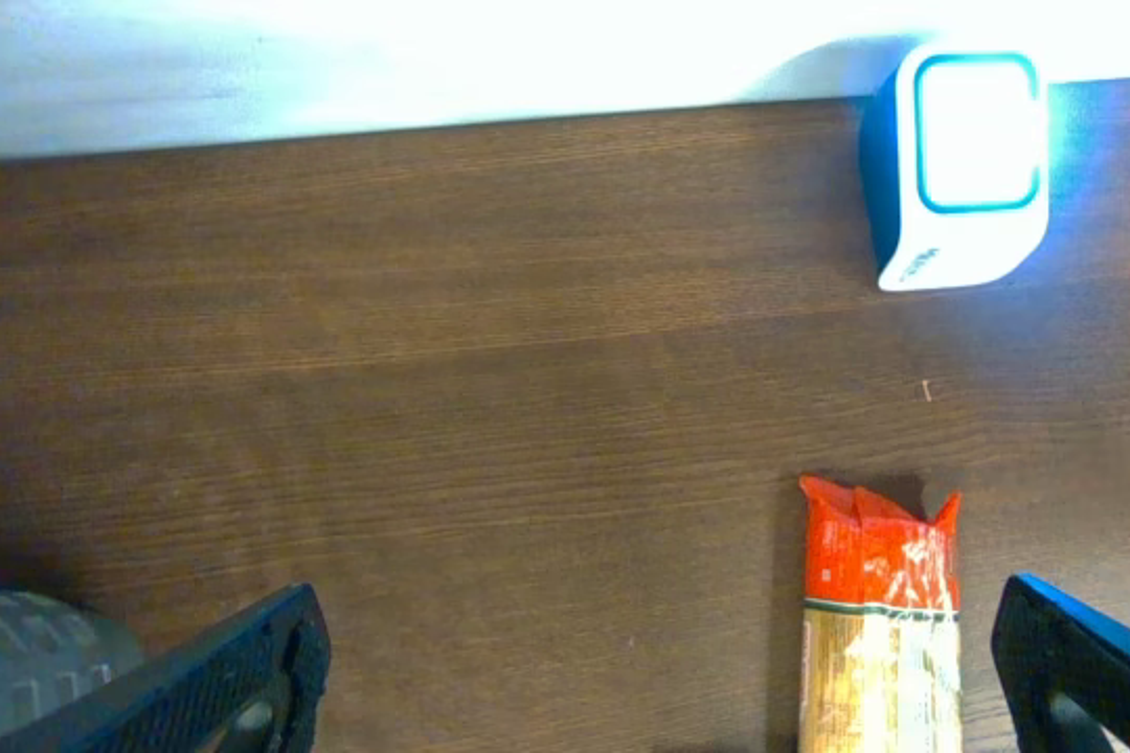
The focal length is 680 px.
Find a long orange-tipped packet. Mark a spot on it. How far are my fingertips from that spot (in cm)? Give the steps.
Where the fingertips would meet: at (659, 619), depth ≈ 9.5 cm
Long orange-tipped packet: at (879, 703), depth ≈ 34.5 cm
Ahead = object depth − fingertip depth = 34.5 − 9.5 = 25.0 cm
Right of the fingertips ≈ 11.0 cm
Down from the fingertips ≈ 13.2 cm
Distance = √(ahead² + right² + down²) = √(25.0² + 11.0² + 13.2²) = 30.3 cm
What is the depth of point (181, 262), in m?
0.397
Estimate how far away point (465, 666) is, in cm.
36.2
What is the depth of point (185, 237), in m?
0.400
